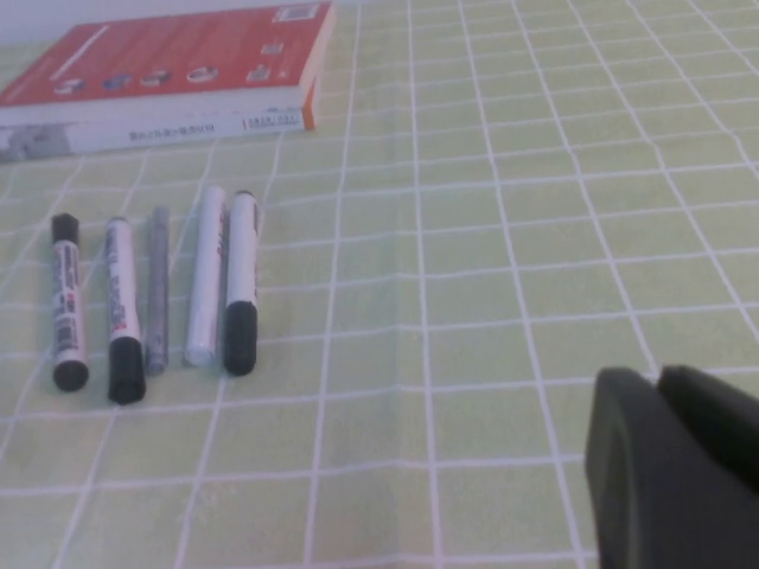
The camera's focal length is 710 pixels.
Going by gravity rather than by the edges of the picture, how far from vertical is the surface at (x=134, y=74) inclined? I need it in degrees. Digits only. 89
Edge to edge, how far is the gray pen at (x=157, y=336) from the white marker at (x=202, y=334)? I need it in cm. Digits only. 1
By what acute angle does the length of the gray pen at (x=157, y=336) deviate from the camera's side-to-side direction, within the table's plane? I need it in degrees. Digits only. 77
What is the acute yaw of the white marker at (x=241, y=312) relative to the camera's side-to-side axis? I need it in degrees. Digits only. 83
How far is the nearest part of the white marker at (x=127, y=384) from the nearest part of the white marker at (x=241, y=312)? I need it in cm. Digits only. 4
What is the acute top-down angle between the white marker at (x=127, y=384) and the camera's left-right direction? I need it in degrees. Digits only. 74
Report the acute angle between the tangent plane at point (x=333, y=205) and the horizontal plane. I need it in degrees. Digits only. 0
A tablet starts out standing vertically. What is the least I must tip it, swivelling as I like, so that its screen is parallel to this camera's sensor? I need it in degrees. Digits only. 39
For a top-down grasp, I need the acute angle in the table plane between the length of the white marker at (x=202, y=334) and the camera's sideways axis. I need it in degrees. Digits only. 83
